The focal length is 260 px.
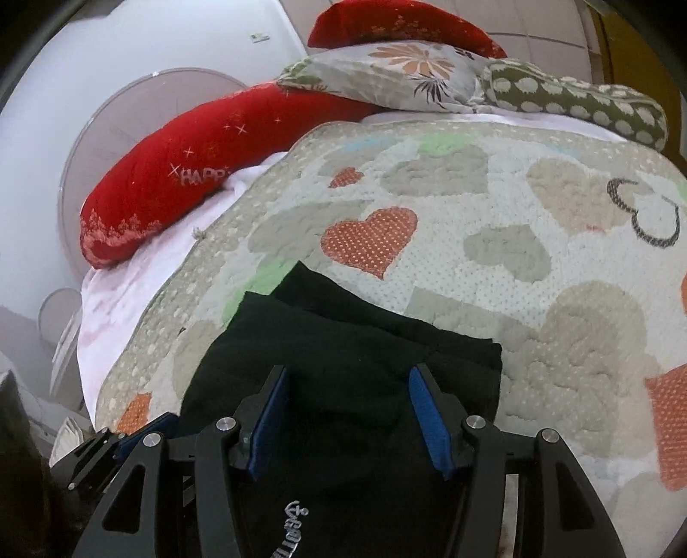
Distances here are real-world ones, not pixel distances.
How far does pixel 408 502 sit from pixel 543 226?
0.214 meters

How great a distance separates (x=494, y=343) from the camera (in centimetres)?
12.1

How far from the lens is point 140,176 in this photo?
0.434 m

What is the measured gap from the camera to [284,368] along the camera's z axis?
0.114m

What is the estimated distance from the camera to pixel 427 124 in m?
0.344

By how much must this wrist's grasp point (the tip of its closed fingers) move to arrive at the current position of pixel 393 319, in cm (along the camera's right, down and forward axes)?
(2.7, -2.7, 2.5)

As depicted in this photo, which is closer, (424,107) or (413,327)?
(413,327)

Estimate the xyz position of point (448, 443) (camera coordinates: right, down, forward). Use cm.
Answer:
(3.1, 4.2, 6.7)

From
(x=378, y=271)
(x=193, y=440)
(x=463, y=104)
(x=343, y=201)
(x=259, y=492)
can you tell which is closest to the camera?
(x=193, y=440)

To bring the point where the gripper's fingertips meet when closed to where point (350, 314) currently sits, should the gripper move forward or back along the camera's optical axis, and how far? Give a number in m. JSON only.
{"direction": "forward", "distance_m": 0.034}

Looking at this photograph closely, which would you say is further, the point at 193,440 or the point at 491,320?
the point at 491,320

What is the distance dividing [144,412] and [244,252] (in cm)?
21.8

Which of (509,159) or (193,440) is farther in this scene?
(509,159)

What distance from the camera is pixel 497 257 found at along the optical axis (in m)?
0.167

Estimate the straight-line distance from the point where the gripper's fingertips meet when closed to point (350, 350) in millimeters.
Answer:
13

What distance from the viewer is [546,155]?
8.15 inches

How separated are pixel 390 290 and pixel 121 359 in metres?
0.353

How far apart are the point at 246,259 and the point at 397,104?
1.404 ft

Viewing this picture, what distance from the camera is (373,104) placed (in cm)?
46.2

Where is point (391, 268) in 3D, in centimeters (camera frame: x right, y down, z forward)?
(3.5, -2.7, 19.8)

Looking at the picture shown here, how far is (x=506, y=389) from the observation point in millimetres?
117

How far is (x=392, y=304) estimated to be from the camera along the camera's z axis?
178 millimetres

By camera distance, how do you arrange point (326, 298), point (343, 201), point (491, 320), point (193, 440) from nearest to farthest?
1. point (193, 440)
2. point (491, 320)
3. point (326, 298)
4. point (343, 201)

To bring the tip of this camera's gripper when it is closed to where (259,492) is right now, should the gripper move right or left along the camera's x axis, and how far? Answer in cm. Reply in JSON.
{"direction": "left", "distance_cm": 4.2}

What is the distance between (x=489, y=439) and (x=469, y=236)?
0.165m

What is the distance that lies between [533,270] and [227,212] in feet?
1.313

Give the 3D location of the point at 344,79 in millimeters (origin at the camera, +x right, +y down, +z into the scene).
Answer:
(-2, -456, 393)
